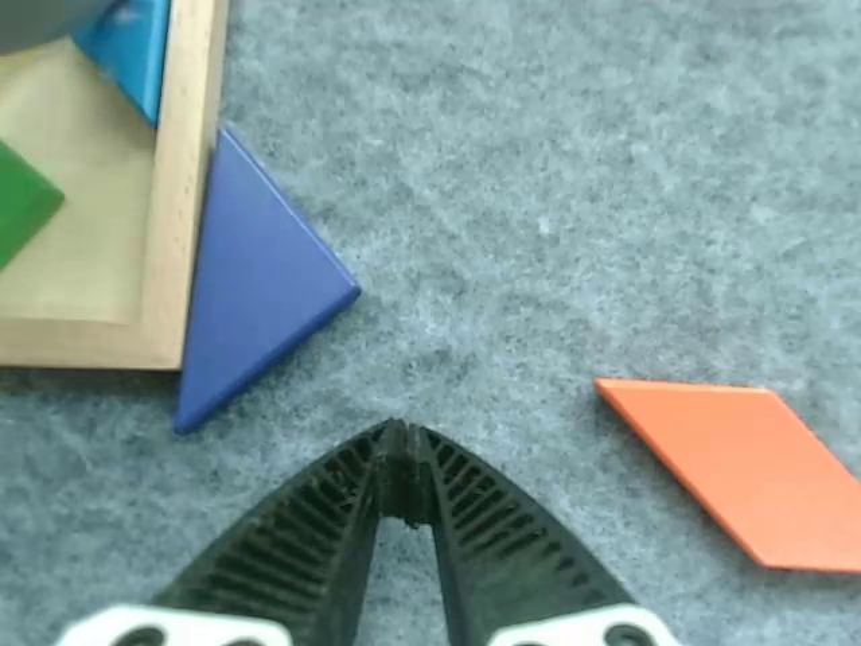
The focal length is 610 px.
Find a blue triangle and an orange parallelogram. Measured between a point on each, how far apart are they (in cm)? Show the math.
Blue triangle: at (124, 41), depth ≈ 13.4 cm
Orange parallelogram: at (736, 444), depth ≈ 12.4 cm
Gap in the image plane ≈ 15.6 cm
Depth gap = 13.4 - 12.4 = 1.0 cm
Total distance = √(gap in the image plane² + depth gap²) = √(15.6² + 1.0²) = 15.6 cm
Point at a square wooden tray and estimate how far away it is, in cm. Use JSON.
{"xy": [94, 295], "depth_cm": 13.2}
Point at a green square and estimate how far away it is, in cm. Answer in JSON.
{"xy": [31, 198], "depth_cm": 12.7}
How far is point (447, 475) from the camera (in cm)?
10.8
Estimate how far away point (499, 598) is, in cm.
8.0
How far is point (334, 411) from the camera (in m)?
0.132
